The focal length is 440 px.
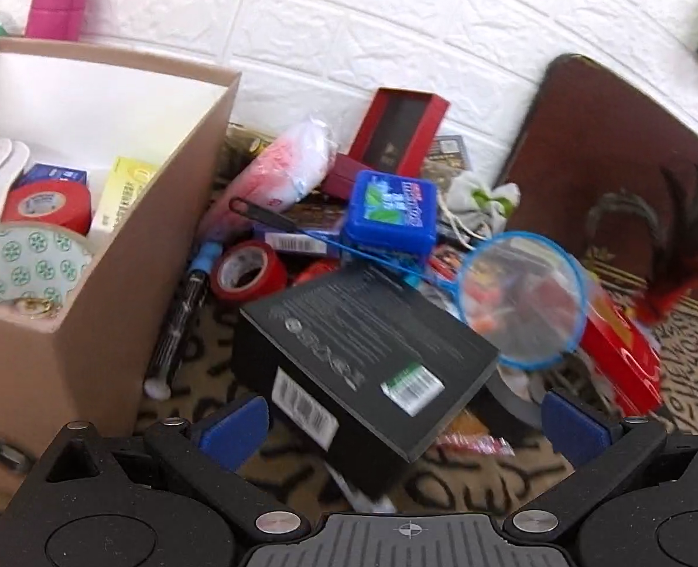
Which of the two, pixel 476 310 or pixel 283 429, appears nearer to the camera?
pixel 283 429

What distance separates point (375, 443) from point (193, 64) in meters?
0.311

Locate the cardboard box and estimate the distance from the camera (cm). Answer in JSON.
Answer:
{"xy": [114, 314], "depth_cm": 13.0}

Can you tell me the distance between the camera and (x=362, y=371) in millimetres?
184

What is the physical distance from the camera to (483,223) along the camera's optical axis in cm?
32.7

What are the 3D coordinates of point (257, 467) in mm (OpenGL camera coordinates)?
(-46, -87, -194)

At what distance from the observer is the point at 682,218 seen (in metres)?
0.344

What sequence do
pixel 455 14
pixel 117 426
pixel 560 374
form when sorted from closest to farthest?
pixel 117 426
pixel 560 374
pixel 455 14

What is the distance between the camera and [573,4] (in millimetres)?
348

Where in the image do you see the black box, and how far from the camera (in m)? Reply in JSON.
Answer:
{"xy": [366, 355], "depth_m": 0.193}

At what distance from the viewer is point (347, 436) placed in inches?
6.77

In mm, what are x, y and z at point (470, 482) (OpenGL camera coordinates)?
(65, -111, -220)

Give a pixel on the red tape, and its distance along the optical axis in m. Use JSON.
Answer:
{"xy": [47, 206], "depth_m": 0.231}

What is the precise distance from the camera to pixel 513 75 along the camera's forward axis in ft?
1.315

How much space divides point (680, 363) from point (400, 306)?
0.406 m

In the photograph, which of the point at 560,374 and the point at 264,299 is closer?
the point at 264,299

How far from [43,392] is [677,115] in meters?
0.639

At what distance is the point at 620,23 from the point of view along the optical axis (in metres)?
0.355

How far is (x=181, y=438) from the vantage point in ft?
0.292

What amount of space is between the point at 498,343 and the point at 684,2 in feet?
1.584
